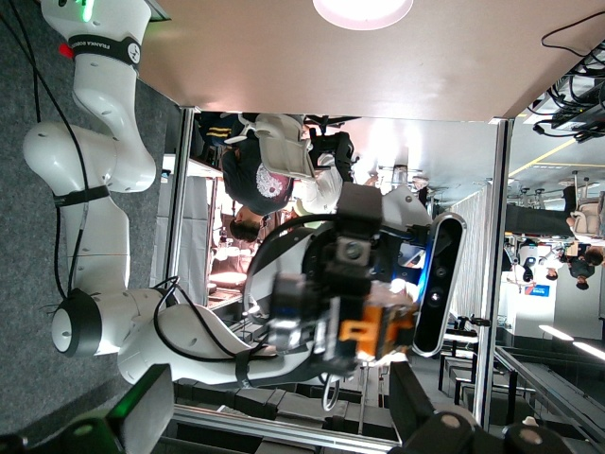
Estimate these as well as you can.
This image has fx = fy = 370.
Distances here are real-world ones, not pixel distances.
Between point (375, 60) and point (69, 291), the distance is 0.840 meters.
Comparing point (69, 291) with point (362, 252), the object at greater depth is point (69, 291).
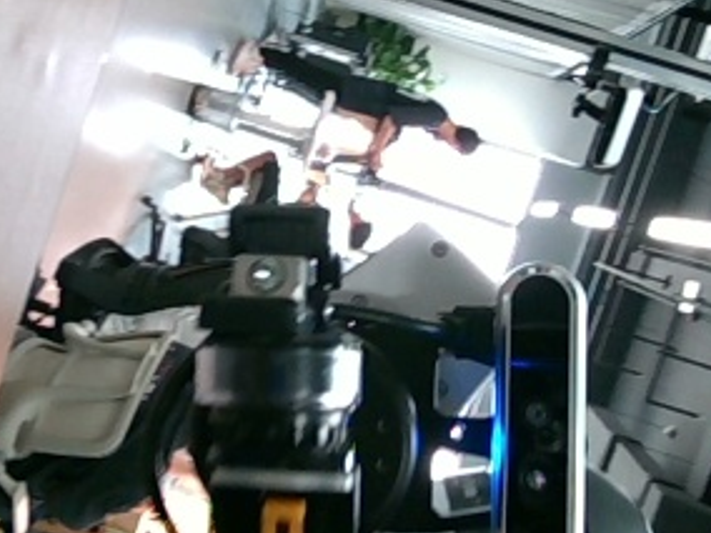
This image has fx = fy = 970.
Between point (3, 266) and point (23, 151), the distance is 0.179 meters.
Comparing point (349, 486) with point (436, 6), the object at greater depth is point (436, 6).
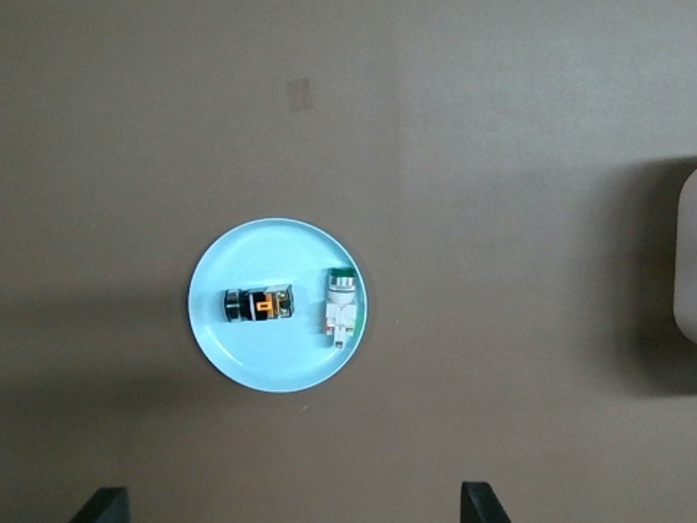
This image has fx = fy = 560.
Between point (334, 376) and point (127, 182), the distance is 0.298 meters.
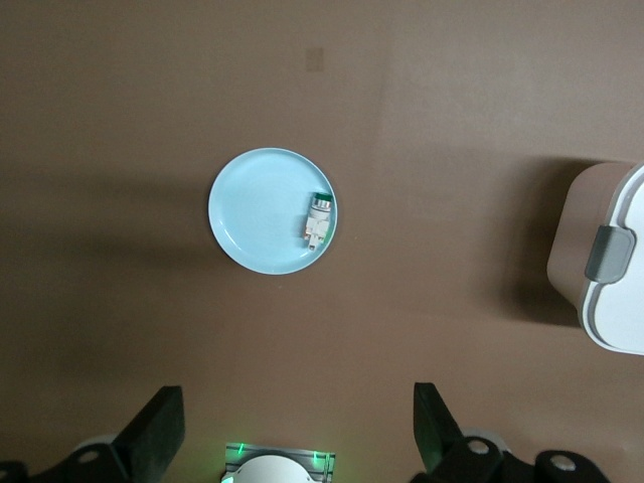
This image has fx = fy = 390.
Between point (557, 79) and point (120, 30), the distance is 0.586 meters.
